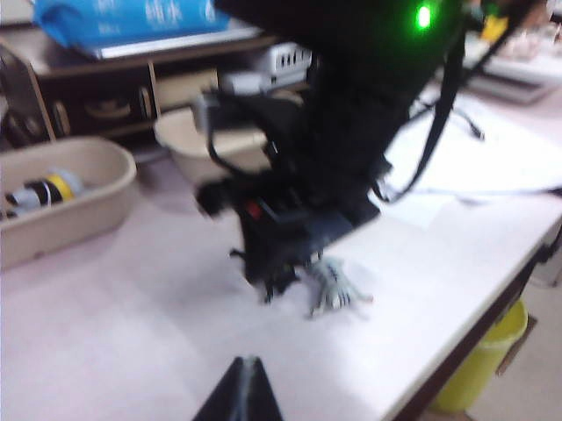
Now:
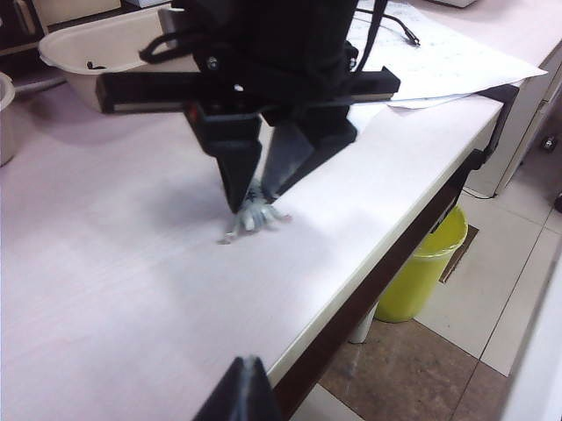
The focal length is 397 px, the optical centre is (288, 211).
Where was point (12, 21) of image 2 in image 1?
[136, 106]
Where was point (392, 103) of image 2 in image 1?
[459, 195]
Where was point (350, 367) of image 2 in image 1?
out of view
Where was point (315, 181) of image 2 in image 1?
[387, 264]
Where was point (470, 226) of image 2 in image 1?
[529, 318]
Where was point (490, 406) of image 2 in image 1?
out of view
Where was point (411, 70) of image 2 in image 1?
[477, 163]
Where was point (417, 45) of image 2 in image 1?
[482, 139]
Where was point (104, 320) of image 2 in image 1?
[198, 380]
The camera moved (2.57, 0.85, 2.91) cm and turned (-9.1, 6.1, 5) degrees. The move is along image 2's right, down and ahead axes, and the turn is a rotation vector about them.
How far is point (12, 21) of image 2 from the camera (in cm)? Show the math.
Match in image 1: (136, 106)
Lens distortion: small
Corrected for the turn = (136, 106) rotated by (9.1, -6.1, -5) degrees = (62, 45)
Parallax in x = 62 - 12 = 50 px
Pixels from centre = 62 - 288 = -226 px
Depth = (focal length × move right - pixels from centre × move ahead) / parallax = (397 × 2.57 - (-226) × 2.91) / 50 = (1020.29 - (-657.66)) / 50 = 1677.95 / 50 = 33.6 cm
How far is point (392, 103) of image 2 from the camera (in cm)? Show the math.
Match in image 1: (459, 195)
Lens distortion: small
Corrected for the turn = (459, 195) rotated by (9.1, -6.1, -5) degrees = (409, 120)
Parallax in x = 409 - 392 = 17 px
Pixels from centre = 409 - 288 = 121 px
Depth = (focal length × move right - pixels from centre × move ahead) / parallax = (397 × 2.57 - 121 × 2.91) / 17 = (1020.29 - 352.11) / 17 = 668.18 / 17 = 39.3 cm
